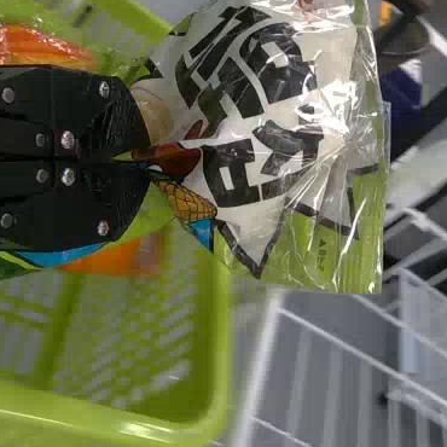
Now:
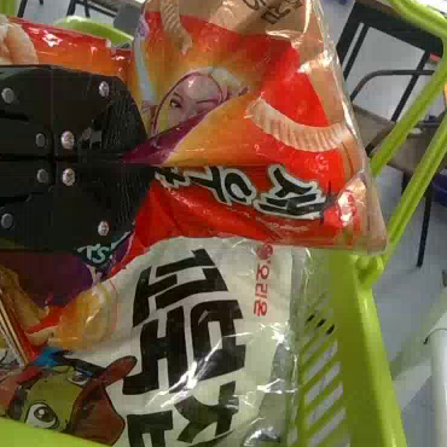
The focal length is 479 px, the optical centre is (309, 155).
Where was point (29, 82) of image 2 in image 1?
on the gripper
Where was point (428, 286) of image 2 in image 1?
hidden
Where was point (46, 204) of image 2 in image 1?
on the gripper
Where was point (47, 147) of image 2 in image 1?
on the gripper
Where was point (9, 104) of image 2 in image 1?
on the gripper
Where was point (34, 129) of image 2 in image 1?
on the gripper
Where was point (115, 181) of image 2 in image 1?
on the gripper
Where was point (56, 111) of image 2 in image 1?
on the gripper
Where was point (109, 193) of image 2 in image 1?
on the gripper
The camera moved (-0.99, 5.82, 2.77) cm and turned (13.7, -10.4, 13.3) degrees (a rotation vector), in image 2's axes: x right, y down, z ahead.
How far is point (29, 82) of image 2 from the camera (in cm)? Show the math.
In image 1: it moves with the camera, so can't triangulate
Depth by eye ≈ 11.8 cm
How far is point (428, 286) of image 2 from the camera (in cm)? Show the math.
In image 1: hidden, so can't triangulate
Depth by eye ≈ 184.2 cm
